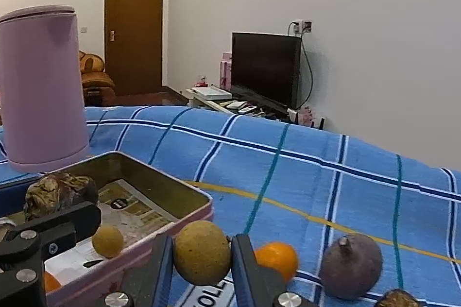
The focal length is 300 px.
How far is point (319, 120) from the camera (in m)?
1.510
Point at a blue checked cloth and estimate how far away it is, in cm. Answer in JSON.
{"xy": [321, 192], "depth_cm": 31.1}
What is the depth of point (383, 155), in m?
0.316
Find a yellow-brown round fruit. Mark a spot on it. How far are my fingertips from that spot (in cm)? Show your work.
Where the fingertips would meet: at (202, 248), depth ≈ 12.9 cm
Yellow-brown round fruit: at (202, 253), depth ≈ 10.9 cm
Ahead = object depth − fingertip depth = 10.9 − 12.9 = -2.0 cm
Right of the fingertips ≈ 0.0 cm
Down from the fingertips ≈ -0.4 cm
Total distance = √(ahead² + right² + down²) = √((-2.0)² + 0.0² + (-0.4)²) = 2.0 cm
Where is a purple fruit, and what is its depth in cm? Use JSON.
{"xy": [350, 268], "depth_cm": 18.2}
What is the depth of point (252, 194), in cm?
31.5
